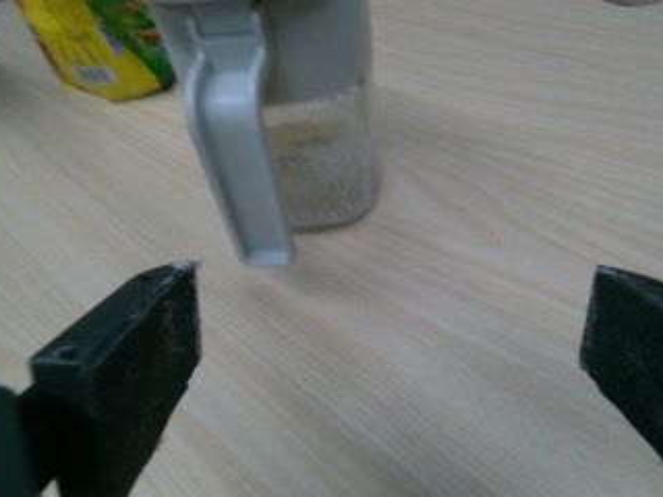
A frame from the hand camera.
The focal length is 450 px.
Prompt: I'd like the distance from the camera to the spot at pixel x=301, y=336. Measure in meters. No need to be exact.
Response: 0.18 meters.

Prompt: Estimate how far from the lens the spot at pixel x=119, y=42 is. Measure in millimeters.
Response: 293 millimeters.

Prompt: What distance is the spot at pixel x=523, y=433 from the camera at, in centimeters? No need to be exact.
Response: 14 centimeters.

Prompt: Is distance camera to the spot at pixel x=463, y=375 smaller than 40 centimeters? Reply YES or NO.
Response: YES.

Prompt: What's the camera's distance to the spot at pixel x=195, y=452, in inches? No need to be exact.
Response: 6 inches.

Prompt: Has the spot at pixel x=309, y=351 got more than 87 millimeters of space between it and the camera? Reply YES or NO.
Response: YES.

